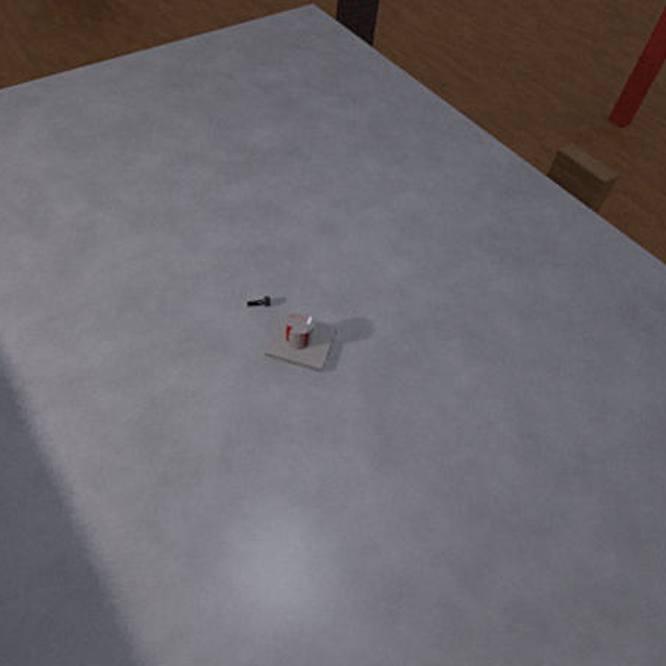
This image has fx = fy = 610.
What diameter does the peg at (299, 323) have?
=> 33 mm
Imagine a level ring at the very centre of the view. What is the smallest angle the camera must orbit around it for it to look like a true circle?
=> 38 degrees
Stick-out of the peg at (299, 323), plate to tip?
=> 31 mm
